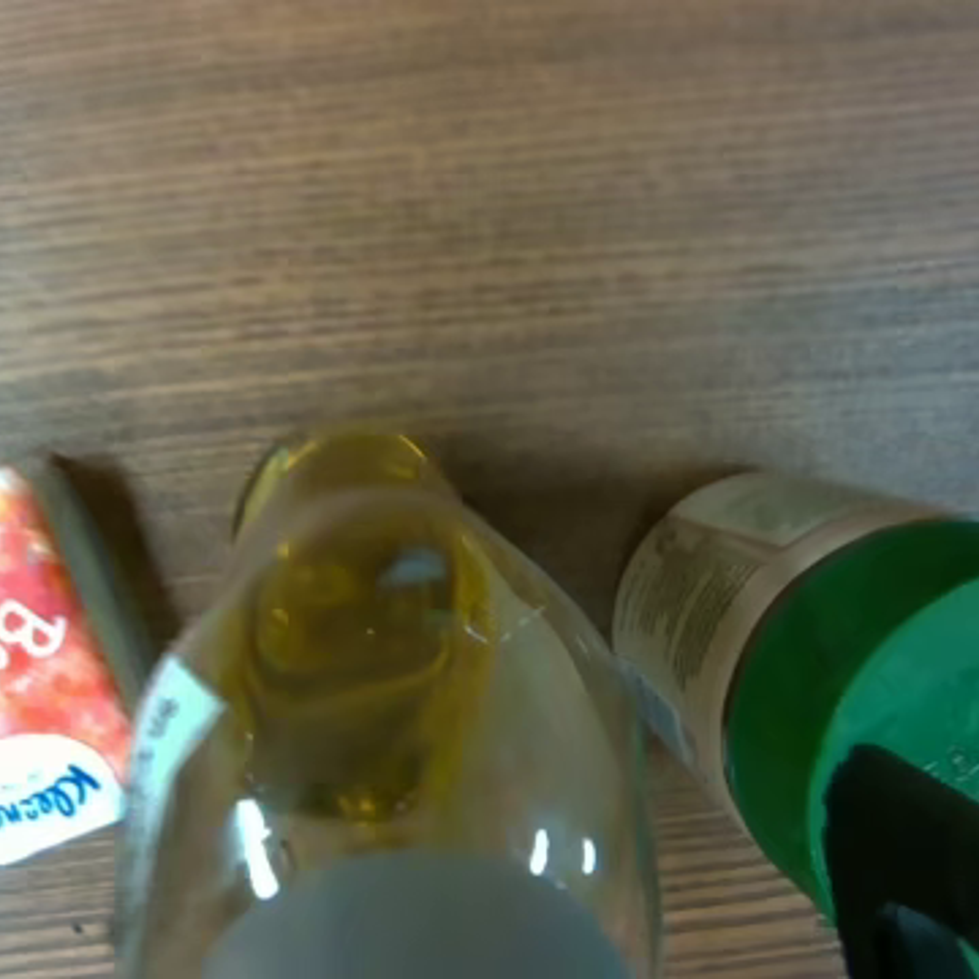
[request] How far must I push the gripper forward so the fingertips line up with the bottle near (844,621)?
[reply] 0.031 m
[request] For this frame, decide whether the end effector is aligned with the bottle near (844,621) to within 0.03 m. (Y/N)
[reply] N
